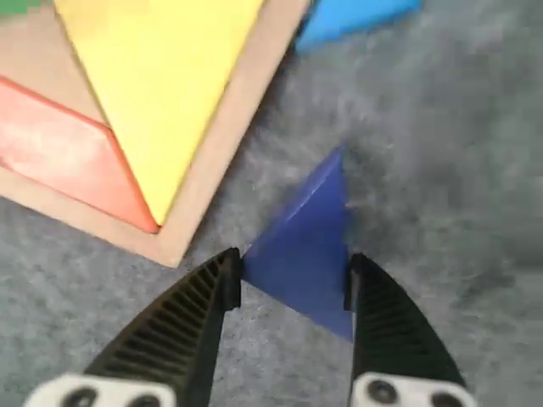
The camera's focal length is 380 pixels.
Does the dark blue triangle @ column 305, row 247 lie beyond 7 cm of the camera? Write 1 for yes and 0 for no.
1
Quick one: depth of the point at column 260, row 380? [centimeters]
15.8 cm
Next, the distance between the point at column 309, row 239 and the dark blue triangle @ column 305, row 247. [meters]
0.003 m
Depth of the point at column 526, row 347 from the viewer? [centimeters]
15.3 cm
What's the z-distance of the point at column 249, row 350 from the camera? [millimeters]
153 mm
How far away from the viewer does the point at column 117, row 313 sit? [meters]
0.147 m
